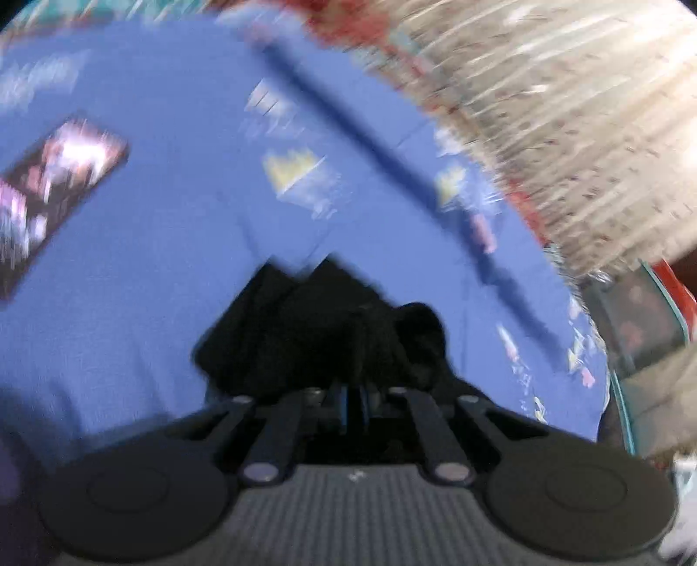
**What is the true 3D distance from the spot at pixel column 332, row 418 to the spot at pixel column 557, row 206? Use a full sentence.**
Measured point to point, the spot at pixel column 332, row 418 and the spot at pixel column 557, row 206 are 1520 mm apart.

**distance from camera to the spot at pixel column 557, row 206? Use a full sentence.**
From the lens, the spot at pixel column 557, row 206 is about 1216 mm away.

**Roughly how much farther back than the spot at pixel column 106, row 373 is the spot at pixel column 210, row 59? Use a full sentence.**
The extra depth of the spot at pixel column 210, row 59 over the spot at pixel column 106, row 373 is 205 mm.

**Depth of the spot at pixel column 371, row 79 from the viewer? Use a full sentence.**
The camera sees the spot at pixel column 371, row 79 at a depth of 547 mm.

